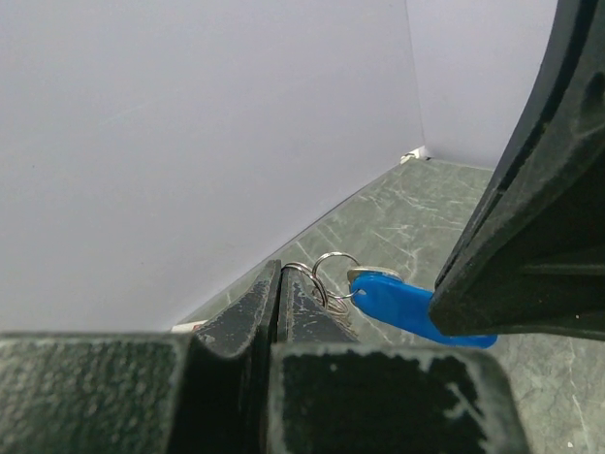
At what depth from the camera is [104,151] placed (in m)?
0.47

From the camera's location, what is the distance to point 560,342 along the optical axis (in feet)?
1.25

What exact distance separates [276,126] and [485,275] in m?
0.55

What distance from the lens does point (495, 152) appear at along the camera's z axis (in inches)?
28.23

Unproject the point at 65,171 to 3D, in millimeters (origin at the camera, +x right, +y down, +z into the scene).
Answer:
(-286, -67, 452)

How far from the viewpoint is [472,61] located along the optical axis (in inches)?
25.76

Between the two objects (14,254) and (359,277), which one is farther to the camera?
(14,254)

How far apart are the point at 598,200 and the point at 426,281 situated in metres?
0.45

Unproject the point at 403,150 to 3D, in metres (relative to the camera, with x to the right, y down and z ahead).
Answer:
(0.218, -0.163, 0.817)

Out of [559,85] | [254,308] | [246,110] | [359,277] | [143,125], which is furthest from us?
[246,110]

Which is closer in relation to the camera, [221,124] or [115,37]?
[115,37]

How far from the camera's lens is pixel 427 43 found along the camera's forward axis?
0.70m

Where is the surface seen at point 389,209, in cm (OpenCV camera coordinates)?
(15.3, -3.1, 66.9)

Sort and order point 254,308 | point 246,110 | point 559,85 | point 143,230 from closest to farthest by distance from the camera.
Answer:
point 559,85 → point 254,308 → point 143,230 → point 246,110

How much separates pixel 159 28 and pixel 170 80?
0.06 meters

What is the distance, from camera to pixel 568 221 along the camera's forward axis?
3.08 inches

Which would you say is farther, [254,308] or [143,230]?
[143,230]

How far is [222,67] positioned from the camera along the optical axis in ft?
1.74

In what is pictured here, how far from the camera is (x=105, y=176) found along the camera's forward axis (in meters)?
0.48

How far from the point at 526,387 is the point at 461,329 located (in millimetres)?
317

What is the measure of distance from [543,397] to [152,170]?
1.683 feet

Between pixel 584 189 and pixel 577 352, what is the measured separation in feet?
1.27

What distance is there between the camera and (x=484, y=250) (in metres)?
0.09
